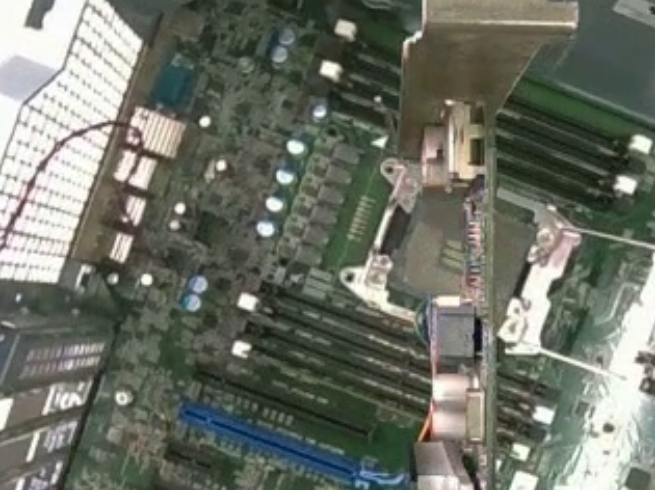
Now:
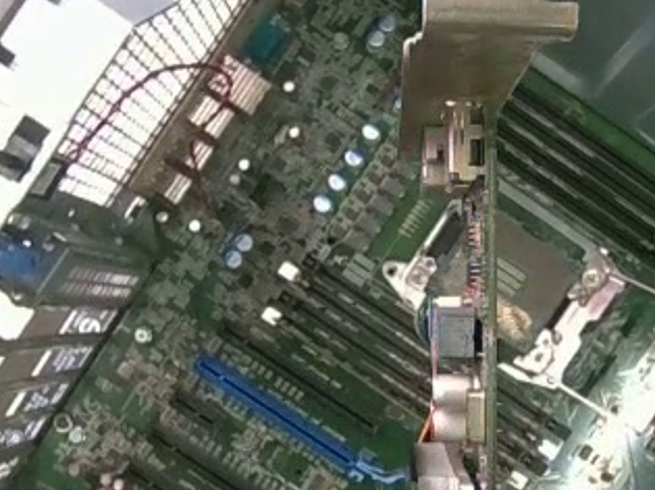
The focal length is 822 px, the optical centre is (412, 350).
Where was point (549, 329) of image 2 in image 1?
[517, 296]
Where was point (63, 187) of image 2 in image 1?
[1, 275]
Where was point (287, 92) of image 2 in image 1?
[205, 127]
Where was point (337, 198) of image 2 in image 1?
[279, 219]
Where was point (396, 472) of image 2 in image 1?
[399, 473]
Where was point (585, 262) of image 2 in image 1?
[536, 223]
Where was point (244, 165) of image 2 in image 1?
[180, 208]
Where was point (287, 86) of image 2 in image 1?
[204, 121]
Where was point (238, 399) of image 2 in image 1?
[230, 438]
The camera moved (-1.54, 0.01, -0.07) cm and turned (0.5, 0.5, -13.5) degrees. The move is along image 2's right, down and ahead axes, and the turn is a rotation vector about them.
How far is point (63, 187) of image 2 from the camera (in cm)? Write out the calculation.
Match in image 1: (1, 275)
Lens distortion: small
With the camera's turn undone = (1, 275) rotated by (-0.5, -0.5, 13.5) degrees = (21, 187)
Parallax in x = 21 − 63 = -42 px
Pixels from centre = 21 − 412 = -391 px
Depth = (focal length × move right − pixels from centre × move ahead) / parallax = (822 × (-1.54) − (-391) × (-0.07)) / (-42) = (-1265.88 − 27.37) / (-42) = -1293.25 / (-42) = 30.8 cm
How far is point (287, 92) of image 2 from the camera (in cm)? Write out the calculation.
Match in image 1: (205, 127)
Lens distortion: small
With the camera's turn undone = (205, 127) rotated by (-0.5, -0.5, 13.5) degrees = (255, 91)
Parallax in x = 255 − 287 = -32 px
Pixels from centre = 255 − 412 = -157 px
Depth = (focal length × move right − pixels from centre × move ahead) / parallax = (822 × (-1.54) − (-157) × (-0.07)) / (-32) = (-1265.88 − 10.99) / (-32) = -1276.87 / (-32) = 39.9 cm
